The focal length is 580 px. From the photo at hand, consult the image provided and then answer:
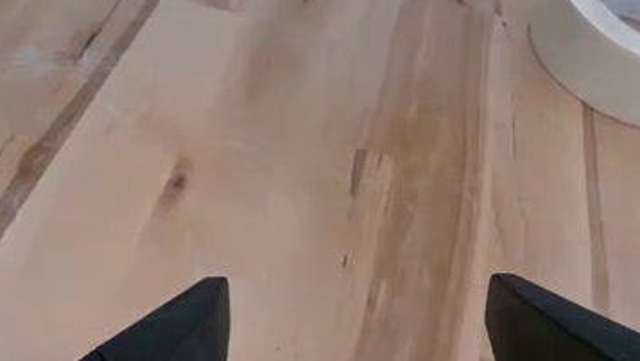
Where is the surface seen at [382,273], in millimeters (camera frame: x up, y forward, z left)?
(-36, 223, -24)

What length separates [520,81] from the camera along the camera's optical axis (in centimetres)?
30.5

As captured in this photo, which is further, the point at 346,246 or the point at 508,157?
the point at 508,157

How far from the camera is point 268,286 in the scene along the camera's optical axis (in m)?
0.212

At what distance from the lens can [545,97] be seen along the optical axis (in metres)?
0.301

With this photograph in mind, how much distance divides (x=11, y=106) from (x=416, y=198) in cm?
17.6

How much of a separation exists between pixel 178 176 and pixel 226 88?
0.055 metres

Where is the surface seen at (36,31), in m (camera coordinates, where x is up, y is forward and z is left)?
(0.070, 0.272, 0.134)

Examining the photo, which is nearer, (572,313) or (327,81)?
(572,313)

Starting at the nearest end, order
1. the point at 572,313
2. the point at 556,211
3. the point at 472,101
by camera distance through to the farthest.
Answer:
the point at 572,313, the point at 556,211, the point at 472,101

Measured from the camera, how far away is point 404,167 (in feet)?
0.844

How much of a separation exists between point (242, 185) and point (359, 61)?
0.322 ft

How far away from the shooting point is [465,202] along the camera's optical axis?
251 mm

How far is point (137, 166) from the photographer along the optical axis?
23.5 centimetres

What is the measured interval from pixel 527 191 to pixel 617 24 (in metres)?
0.097

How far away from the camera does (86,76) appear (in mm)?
260

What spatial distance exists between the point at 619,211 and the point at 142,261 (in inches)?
8.14

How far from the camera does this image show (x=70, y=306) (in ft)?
0.642

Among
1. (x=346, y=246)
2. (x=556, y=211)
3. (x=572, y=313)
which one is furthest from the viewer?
(x=556, y=211)

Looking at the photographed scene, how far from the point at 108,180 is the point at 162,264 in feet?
0.145

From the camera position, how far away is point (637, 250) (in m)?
0.250

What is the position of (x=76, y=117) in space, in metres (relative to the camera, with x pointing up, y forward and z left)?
(0.027, 0.246, 0.104)

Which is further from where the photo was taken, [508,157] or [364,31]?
[364,31]
